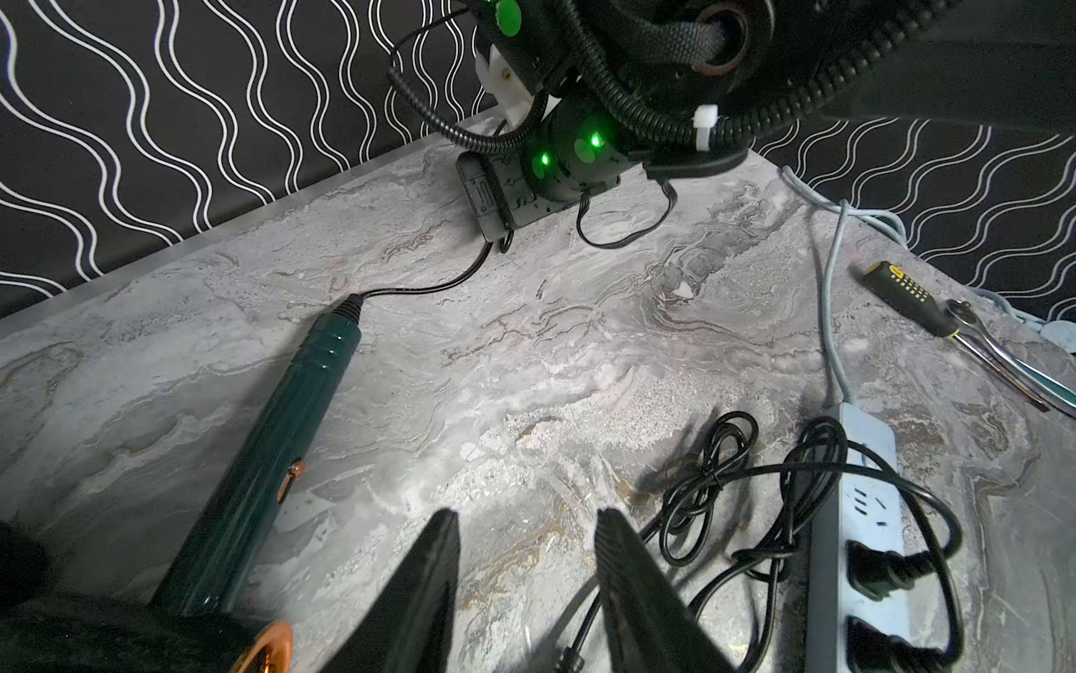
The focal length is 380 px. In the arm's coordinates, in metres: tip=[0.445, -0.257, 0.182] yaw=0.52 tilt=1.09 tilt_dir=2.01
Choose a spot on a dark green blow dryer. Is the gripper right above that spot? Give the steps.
Dark green blow dryer: at (273, 448)
Spot straight below the gripper: (487, 572)
Gap right in the image ≈ -0.126 m
Gap up in the image ≈ 0.052 m
Image right, in the arm's axes = (cos(yaw), sin(yaw)) = (cos(0.52), sin(0.52)) = (0.868, 0.497)
Image up, in the arm's axes = (-sin(yaw), cos(yaw)) = (-0.497, 0.868)
Move = gap right * image right + gap up * image up = -0.126 * (0.868, 0.497) + 0.052 * (-0.497, 0.868) = (-0.135, -0.017) m
New position = tip + move = (0.445, -0.257) + (-0.135, -0.017) = (0.310, -0.274) m
Distance to move = sqrt((-0.135)^2 + (-0.017)^2) = 0.136 m
Lined up (within 0.02 m)? 0.136 >= 0.02, so no
